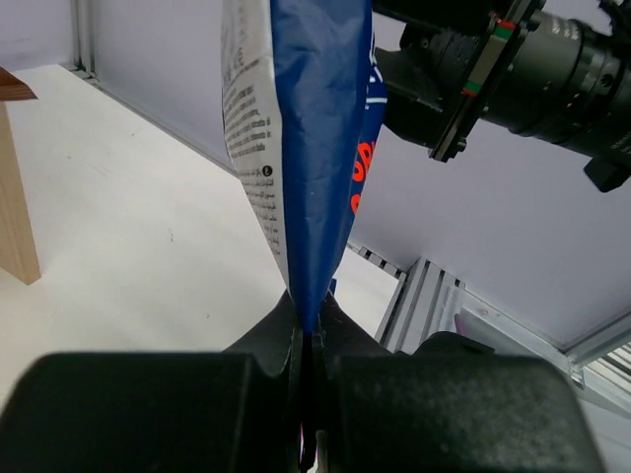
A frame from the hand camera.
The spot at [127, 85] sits 735 millimeters from the camera.
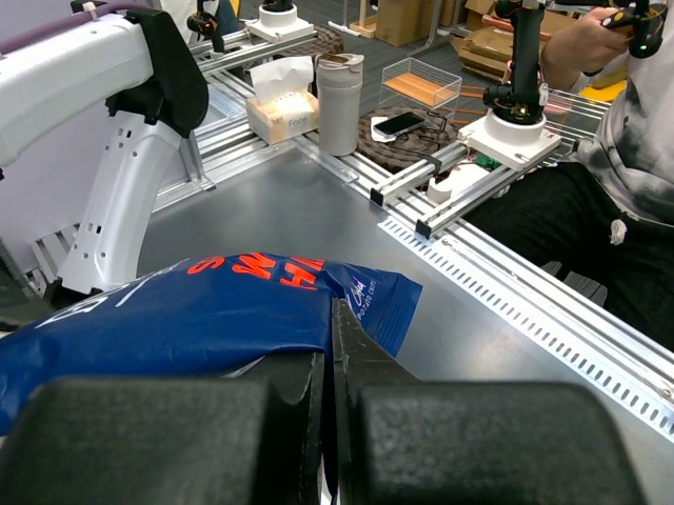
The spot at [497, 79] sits 2936 millimeters from the camera.
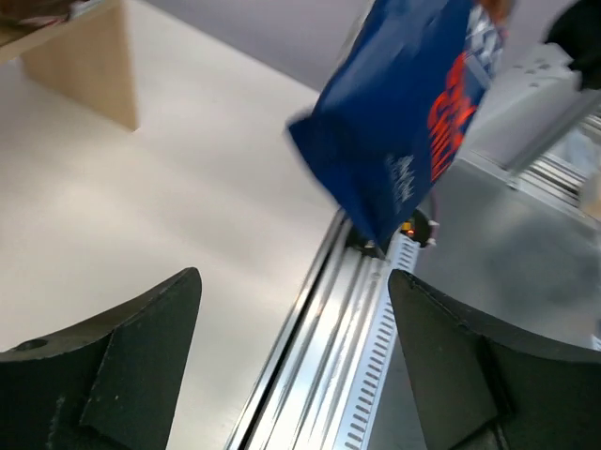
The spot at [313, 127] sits 113 millimeters from the camera.
